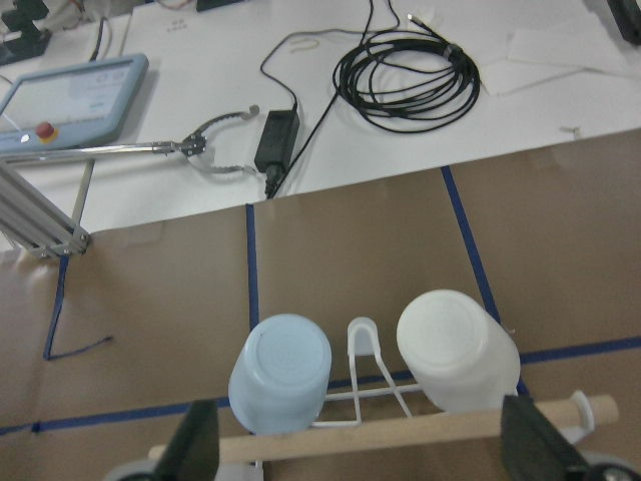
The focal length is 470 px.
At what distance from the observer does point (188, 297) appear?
0.512 metres

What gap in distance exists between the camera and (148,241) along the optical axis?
55.8 cm

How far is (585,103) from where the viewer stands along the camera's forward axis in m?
0.620

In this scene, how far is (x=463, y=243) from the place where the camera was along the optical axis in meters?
0.481

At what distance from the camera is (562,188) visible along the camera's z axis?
48.8 cm

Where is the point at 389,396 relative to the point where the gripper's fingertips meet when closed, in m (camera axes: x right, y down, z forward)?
(0.049, 0.084, 0.263)

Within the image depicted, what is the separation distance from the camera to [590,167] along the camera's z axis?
1.620 ft

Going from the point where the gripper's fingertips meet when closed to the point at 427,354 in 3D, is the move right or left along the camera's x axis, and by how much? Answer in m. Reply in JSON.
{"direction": "right", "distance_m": 0.064}

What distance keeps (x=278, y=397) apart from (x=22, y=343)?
0.379 meters

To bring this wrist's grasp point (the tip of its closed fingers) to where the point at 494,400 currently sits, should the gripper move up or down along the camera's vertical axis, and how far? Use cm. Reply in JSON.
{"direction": "down", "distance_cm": 6.3}

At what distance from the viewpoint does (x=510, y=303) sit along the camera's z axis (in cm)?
44.3

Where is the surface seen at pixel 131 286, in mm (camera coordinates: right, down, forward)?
(-218, 52, 533)

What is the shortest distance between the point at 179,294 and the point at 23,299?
0.666 ft

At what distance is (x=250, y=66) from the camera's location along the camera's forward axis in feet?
2.594

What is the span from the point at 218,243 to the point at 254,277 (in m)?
0.065

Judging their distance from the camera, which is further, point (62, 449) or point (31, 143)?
point (31, 143)

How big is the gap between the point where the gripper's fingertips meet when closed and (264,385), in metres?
0.160

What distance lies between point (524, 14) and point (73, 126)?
737 mm

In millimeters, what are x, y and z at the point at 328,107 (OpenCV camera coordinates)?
(8, -200, 703)

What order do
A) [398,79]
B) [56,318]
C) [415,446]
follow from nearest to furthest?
[415,446] < [56,318] < [398,79]

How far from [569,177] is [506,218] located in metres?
0.084

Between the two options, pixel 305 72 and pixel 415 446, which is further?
pixel 305 72

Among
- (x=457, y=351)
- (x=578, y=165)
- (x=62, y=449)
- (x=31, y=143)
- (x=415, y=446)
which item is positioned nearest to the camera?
(x=457, y=351)

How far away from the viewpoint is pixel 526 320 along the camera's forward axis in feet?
1.420

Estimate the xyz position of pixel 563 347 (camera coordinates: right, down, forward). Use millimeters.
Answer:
(215, 95, 415)

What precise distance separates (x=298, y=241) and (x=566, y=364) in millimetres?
286
